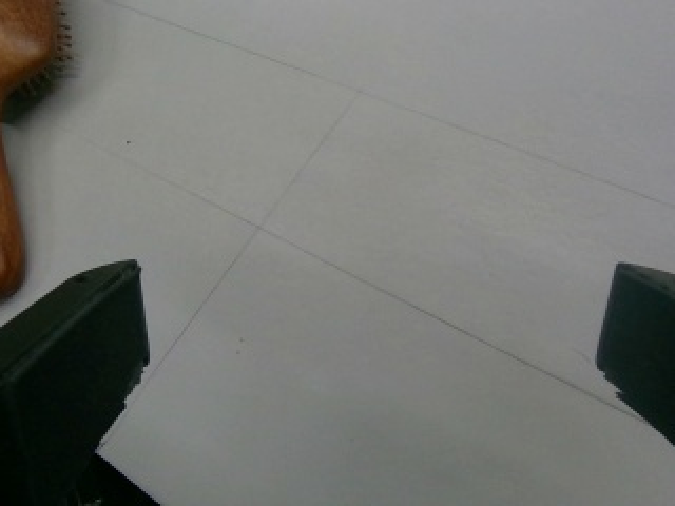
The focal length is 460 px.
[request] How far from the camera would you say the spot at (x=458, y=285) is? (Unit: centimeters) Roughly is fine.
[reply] 19
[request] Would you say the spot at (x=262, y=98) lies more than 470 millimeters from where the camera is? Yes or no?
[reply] No
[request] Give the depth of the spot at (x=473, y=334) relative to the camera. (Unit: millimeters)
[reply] 179
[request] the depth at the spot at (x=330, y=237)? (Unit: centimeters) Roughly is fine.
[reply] 20
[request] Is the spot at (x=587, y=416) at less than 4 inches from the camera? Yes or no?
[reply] No
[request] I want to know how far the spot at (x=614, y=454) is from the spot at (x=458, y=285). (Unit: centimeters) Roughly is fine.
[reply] 8
